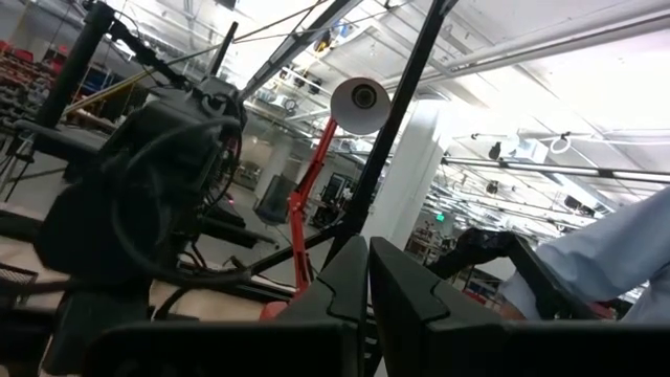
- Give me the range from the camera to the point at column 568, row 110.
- Approximately 371 cm.
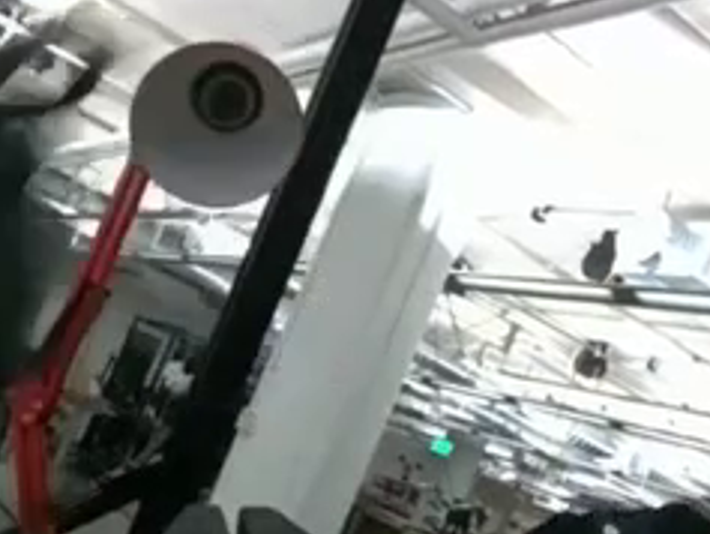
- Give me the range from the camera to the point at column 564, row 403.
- Approximately 591 cm.
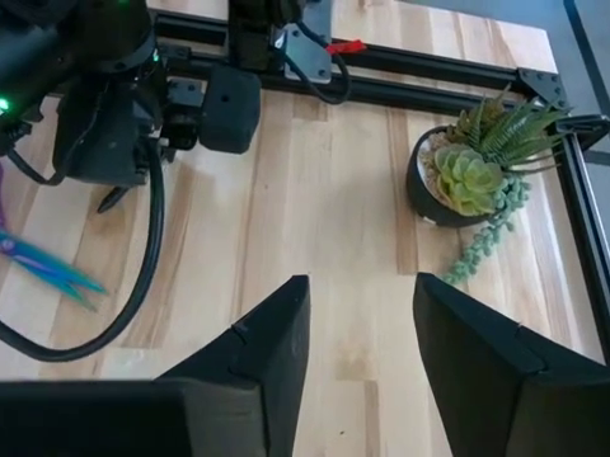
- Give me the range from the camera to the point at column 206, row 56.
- Approximately 44 cm.
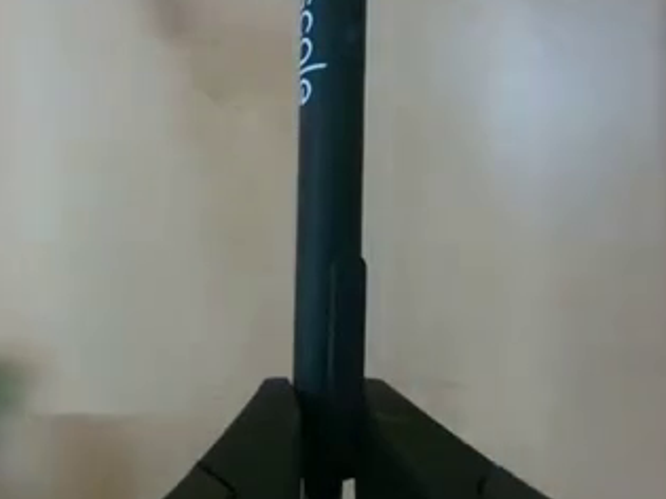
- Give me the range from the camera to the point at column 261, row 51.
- Approximately 17 cm.
